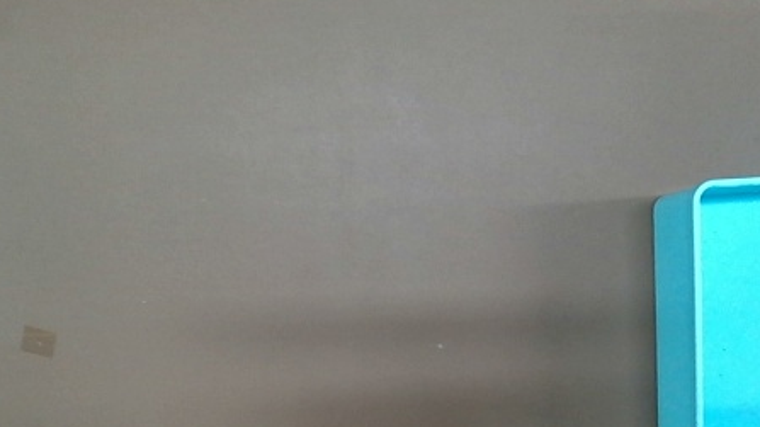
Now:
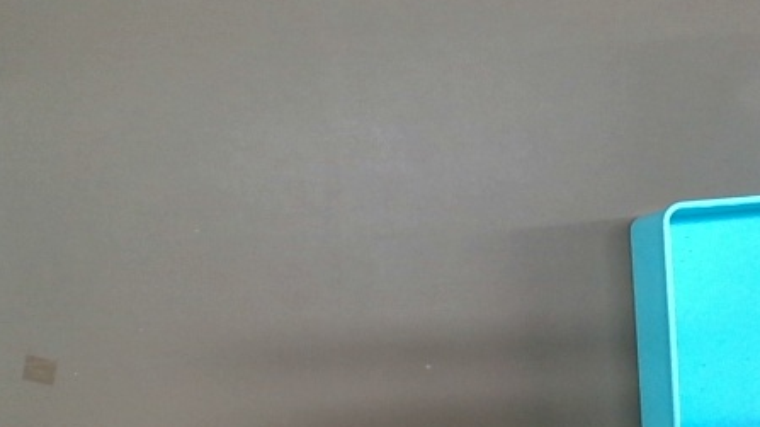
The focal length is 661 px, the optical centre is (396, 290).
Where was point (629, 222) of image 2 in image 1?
[653, 200]
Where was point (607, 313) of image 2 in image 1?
[627, 295]
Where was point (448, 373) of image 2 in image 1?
[460, 353]
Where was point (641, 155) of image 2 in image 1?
[668, 131]
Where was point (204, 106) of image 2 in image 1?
[212, 69]
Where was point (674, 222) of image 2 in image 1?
[703, 201]
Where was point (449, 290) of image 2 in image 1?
[464, 267]
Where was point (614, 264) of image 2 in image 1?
[635, 244]
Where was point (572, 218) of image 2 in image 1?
[593, 195]
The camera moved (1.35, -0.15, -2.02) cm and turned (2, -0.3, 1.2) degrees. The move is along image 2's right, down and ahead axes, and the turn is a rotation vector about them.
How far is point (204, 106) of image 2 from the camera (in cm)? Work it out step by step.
In image 1: (212, 69)
Lens distortion: small
Without the rotation = (212, 69) rotated by (-2, 0.3, -1.2) degrees = (213, 98)
Shift in x = 213 - 204 = 9 px, too small to triangulate
Estimated depth ≈ 57.1 cm
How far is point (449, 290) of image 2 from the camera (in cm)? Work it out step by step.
In image 1: (464, 267)
Lens distortion: small
Without the rotation = (464, 267) rotated by (-2, 0.3, -1.2) degrees = (467, 289)
Shift in x = 467 - 449 = 18 px
Pixels from centre = 467 - 396 = 71 px
Depth = (focal length * move right - pixels from centre * move ahead) / shift = (661 * 1.35 - 71 * (-2.02)) / 18 = (892.35 - (-143.42)) / 18 = 1035.77 / 18 = 57.5 cm
